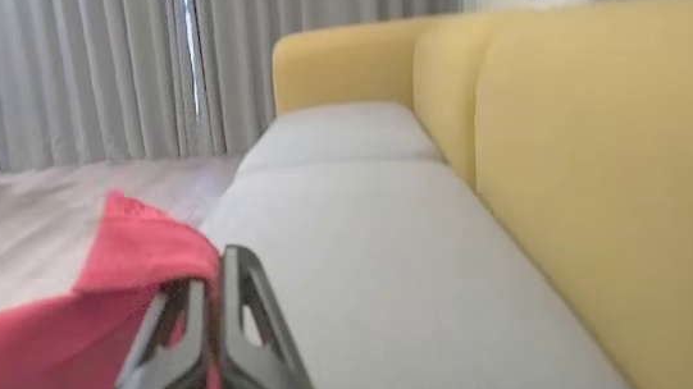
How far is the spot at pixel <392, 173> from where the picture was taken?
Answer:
Around 1.43 metres
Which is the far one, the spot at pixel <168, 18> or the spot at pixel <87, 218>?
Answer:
The spot at pixel <168, 18>
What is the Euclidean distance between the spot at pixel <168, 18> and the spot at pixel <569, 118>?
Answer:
Around 3.05 metres
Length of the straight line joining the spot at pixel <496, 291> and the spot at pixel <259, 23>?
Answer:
Around 3.00 metres
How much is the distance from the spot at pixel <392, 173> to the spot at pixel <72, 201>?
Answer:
Around 1.97 metres
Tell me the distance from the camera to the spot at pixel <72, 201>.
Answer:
Around 2.83 metres
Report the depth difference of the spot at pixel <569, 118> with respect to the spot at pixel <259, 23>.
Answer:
Around -2.62 metres
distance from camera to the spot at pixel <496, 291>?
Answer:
Around 0.83 metres
